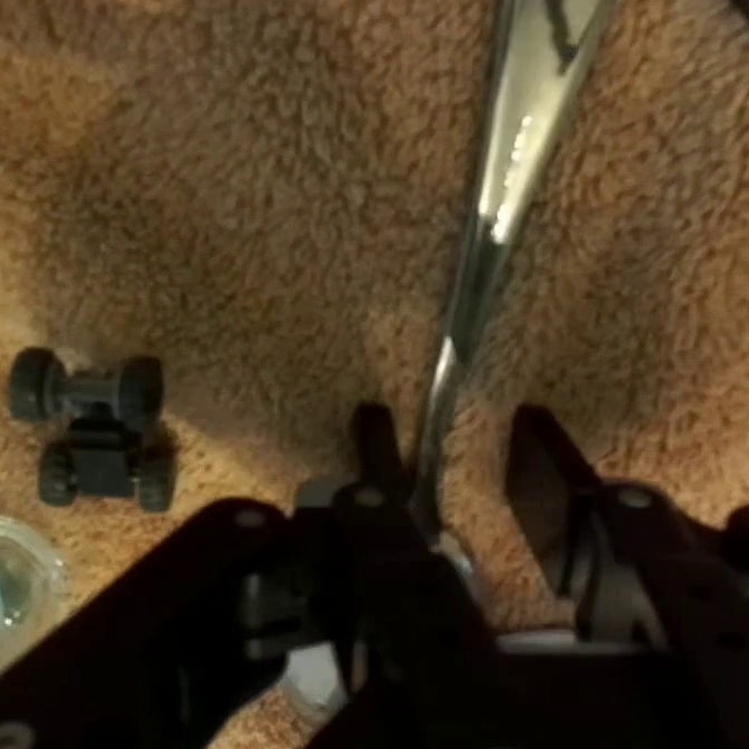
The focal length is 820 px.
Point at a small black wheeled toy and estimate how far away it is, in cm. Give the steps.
Position in the image: (101, 428)
Edge pixels: (87, 497), (95, 370)
Size in the image = sqrt((95 - 87)^2 + (497 - 370)^2) = 127 px
True size: about 2.5 cm
Distance = focal length * true size / size in the image = 820 * 2.5 / 127 = 16.1 cm
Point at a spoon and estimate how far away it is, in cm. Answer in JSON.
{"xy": [529, 140], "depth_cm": 14.2}
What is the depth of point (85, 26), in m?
0.136
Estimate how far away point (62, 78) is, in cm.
13.9
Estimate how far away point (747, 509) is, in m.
0.122
